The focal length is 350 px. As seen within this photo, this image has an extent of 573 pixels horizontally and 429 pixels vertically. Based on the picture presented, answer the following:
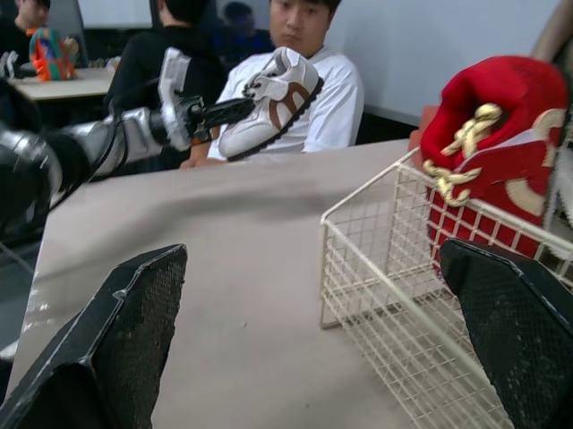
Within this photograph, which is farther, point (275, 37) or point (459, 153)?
point (275, 37)

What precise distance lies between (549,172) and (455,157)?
0.049m

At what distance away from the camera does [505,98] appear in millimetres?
181

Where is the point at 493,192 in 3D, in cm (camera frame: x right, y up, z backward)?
(11.8, 1.4, -19.7)

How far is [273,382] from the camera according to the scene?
0.256m

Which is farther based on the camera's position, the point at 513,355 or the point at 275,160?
the point at 275,160

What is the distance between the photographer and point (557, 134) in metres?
0.191

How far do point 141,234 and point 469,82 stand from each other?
39.1 centimetres

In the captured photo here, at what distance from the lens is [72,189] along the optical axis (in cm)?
37.4

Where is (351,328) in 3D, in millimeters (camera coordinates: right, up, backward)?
(56, -96, -299)

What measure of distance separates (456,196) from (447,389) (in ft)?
0.453

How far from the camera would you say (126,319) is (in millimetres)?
66

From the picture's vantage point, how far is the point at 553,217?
0.657 feet

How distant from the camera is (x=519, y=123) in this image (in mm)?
181

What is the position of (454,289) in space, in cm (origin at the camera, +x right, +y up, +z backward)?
(4.6, -2.0, -9.5)

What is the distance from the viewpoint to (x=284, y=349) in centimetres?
28.3

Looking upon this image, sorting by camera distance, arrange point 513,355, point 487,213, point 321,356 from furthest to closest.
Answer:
point 321,356 → point 487,213 → point 513,355

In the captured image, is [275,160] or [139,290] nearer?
[139,290]

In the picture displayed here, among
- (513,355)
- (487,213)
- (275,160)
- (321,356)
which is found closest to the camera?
(513,355)

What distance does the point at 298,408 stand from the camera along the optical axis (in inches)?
9.39

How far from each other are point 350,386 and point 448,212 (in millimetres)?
144

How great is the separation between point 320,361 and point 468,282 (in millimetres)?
211
